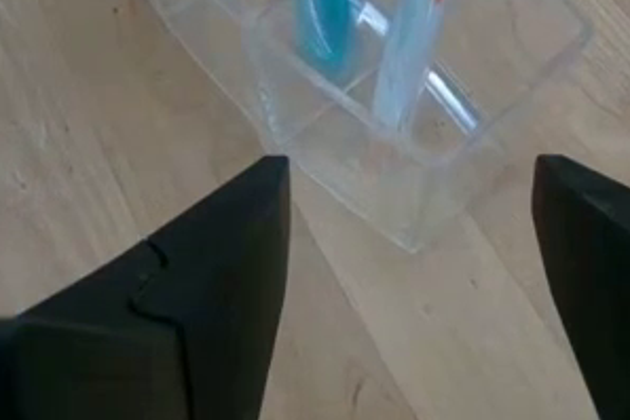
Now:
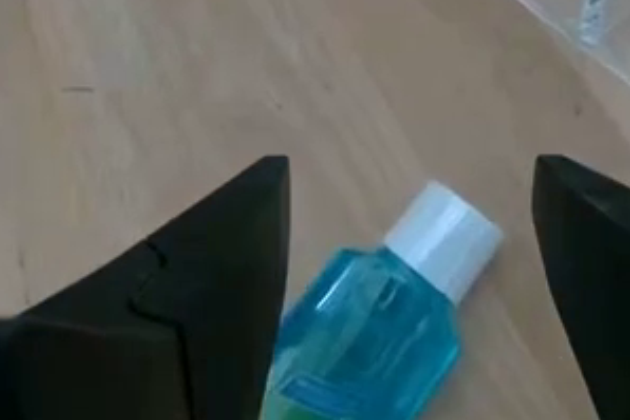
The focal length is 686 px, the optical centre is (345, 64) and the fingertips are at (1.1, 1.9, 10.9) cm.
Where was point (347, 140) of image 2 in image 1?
[81, 219]
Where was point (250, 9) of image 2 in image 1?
[6, 98]
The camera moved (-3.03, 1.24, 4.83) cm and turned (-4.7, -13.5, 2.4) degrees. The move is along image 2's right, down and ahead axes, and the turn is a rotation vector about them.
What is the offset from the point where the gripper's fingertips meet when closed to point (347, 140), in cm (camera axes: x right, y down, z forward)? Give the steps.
Match in image 1: (81, 219)
Lens distortion: small
Without the rotation = (81, 219) rotated by (4.7, 13.5, -2.4) degrees = (262, 160)
Disparity in x = 262 - 347 = -85 px
Pixels from centre = 262 - 345 = -83 px
Depth = (focal length * move right - pixels from centre * move ahead) / disparity = (686 * (-3.03) - (-83) * 4.83) / (-85) = (-2078.58 - (-400.89)) / (-85) = -1677.69 / (-85) = 19.7 cm
Right of the camera = (x - centre x) * depth / focal length = (347 - 345) * 19.7 / 686 = 0.1 cm
Down from the camera = (y - centre y) * depth / focal length = (140 - 64) * 19.7 / 686 = 2.2 cm
From the fingertips = (right, down, depth) - fingertips = (0.1, 2.2, 19.7) - (1.1, 1.9, 10.9) = (-1.0, 0.3, 8.8) cm
Between the fingers? no
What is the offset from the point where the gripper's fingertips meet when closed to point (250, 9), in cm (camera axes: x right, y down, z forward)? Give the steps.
Match in image 1: (6, 98)
Lens distortion: small
Without the rotation = (6, 98) rotated by (4.7, 13.5, -2.4) degrees = (190, 51)
Disparity in x = 190 - 250 = -60 px
Pixels from centre = 190 - 345 = -155 px
Depth = (focal length * move right - pixels from centre * move ahead) / disparity = (686 * (-3.03) - (-155) * 4.83) / (-60) = (-2078.58 - (-748.65)) / (-60) = -1329.93 / (-60) = 22.2 cm
Right of the camera = (x - centre x) * depth / focal length = (250 - 345) * 22.2 / 686 = -3.1 cm
Down from the camera = (y - centre y) * depth / focal length = (9 - 64) * 22.2 / 686 = -1.8 cm
From the fingertips = (right, down, depth) - fingertips = (-3.1, -1.8, 22.2) - (1.1, 1.9, 10.9) = (-4.2, -3.7, 11.3) cm
Between the fingers? no
